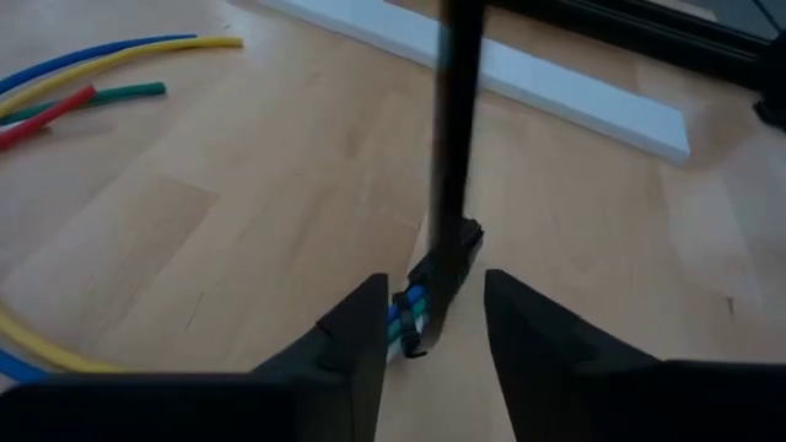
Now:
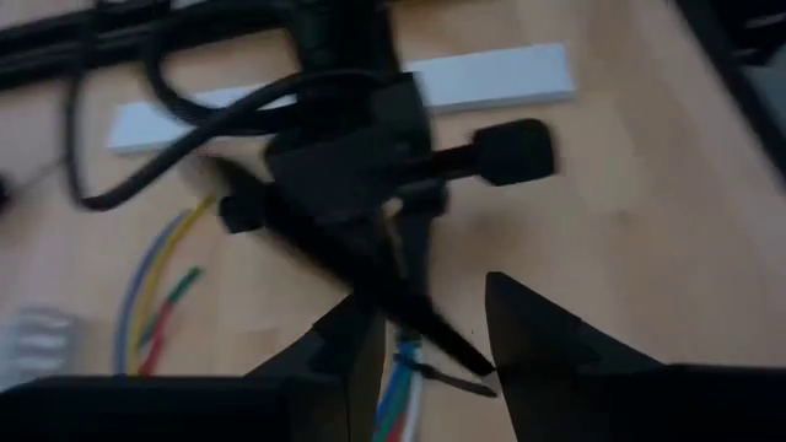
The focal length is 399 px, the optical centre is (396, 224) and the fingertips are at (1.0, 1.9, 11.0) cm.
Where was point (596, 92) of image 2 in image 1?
[716, 175]
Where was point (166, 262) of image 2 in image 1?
[126, 64]
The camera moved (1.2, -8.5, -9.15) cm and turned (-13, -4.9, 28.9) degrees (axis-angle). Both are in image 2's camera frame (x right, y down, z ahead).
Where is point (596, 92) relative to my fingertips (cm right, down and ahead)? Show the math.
In image 1: (716, 175)
Lens distortion: small
Without the rotation = (716, 175) rotated by (13, 4.9, -28.9) degrees = (713, -117)
Shift in y = -117 - 92 = -209 px
Pixels from centre = -117 - 224 = -341 px
Depth = (focal length × move down - pixels from centre × move ahead) / shift = (399 × (-8.5) - (-341) × (-9.15)) / (-209) = (-3391.5 - 3120.15) / (-209) = -6511.65 / (-209) = 31.2 cm
Right of the camera ≈ 15.9 cm
Down from the camera ≈ -10.4 cm
Offset = (right, down, depth) - fingertips = (15.9, -10.4, 31.2) - (1.0, 1.9, 11.0) = (14.9, -12.3, 20.2) cm
Between the fingers? no
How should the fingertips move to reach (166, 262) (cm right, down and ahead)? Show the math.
In image 1: (126, 64)
Lens distortion: small
Without the rotation = (126, 64) rotated by (13, 4.9, -28.9) degrees = (88, 119)
Shift in y = 119 - 262 = -143 px
Pixels from centre = 119 - 224 = -105 px
Depth = (focal length × move down - pixels from centre × move ahead) / shift = (399 × (-8.5) - (-105) × (-9.15)) / (-143) = (-3391.5 - 960.75) / (-143) = -4352.25 / (-143) = 30.4 cm
Right of the camera ≈ -17.7 cm
Down from the camera ≈ 2.9 cm
Offset = (right, down, depth) - fingertips = (-17.7, 2.9, 30.4) - (1.0, 1.9, 11.0) = (-18.7, 1.0, 19.4) cm
Between the fingers? no
